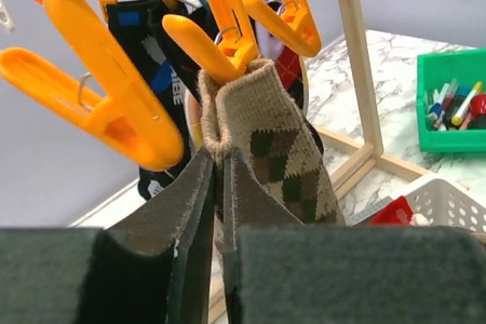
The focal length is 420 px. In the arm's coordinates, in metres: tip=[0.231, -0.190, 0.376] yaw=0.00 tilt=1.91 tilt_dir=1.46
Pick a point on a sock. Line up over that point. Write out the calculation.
Sock: at (251, 116)
Where the gripper would land: (222, 156)
Error right in the picture ≈ 0.012 m
Error up in the picture ≈ 0.016 m
Picture right, in the arm's axes = (cos(yaw), sin(yaw)) = (cos(0.00), sin(0.00)) = (1.000, 0.000)
Picture up, in the arm's axes = (-sin(yaw), cos(yaw)) = (0.000, 1.000)
Move = error right · picture right + error up · picture up = 0.012 · (1.000, 0.000) + 0.016 · (0.000, 1.000) = (0.012, 0.016) m
Target = tip + move = (0.231, -0.190) + (0.012, 0.016) = (0.243, -0.174) m
Distance to move = √(0.012² + 0.016²) = 0.02000 m
Lined up already (within 0.02 m)? 0.02000 ≥ 0.02, so no
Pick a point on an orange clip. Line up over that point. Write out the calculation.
Orange clip: at (217, 62)
Where the gripper would land: (222, 156)
Error right in the picture ≈ 0.007 m
Error up in the picture ≈ 0.016 m
Picture right, in the arm's axes = (cos(yaw), sin(yaw)) = (cos(0.00), sin(0.00)) = (1.000, 0.000)
Picture up, in the arm's axes = (-sin(yaw), cos(yaw)) = (0.000, 1.000)
Move = error right · picture right + error up · picture up = 0.007 · (1.000, 0.000) + 0.016 · (0.000, 1.000) = (0.007, 0.016) m
Target = tip + move = (0.231, -0.190) + (0.007, 0.016) = (0.238, -0.174) m
Distance to move = √(0.007² + 0.016²) = 0.017 m
Lined up already (within 0.02 m)? 0.017 < 0.02, so yes
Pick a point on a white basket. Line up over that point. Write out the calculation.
White basket: at (437, 199)
Where the gripper would land: (222, 156)
Error right in the picture ≈ 0.154 m
Error up in the picture ≈ 0.242 m, ignoring height (the point only appears below the landing spot because of the viewpoint)
Picture right, in the arm's axes = (cos(yaw), sin(yaw)) = (cos(0.00), sin(0.00)) = (1.000, 0.000)
Picture up, in the arm's axes = (-sin(yaw), cos(yaw)) = (0.000, 1.000)
Move = error right · picture right + error up · picture up = 0.154 · (1.000, 0.000) + 0.242 · (0.000, 1.000) = (0.154, 0.242) m
Target = tip + move = (0.231, -0.190) + (0.154, 0.242) = (0.385, 0.052) m
Distance to move = √(0.154² + 0.242²) = 0.287 m
Lined up already (within 0.02 m)? 0.287 ≥ 0.02, so no
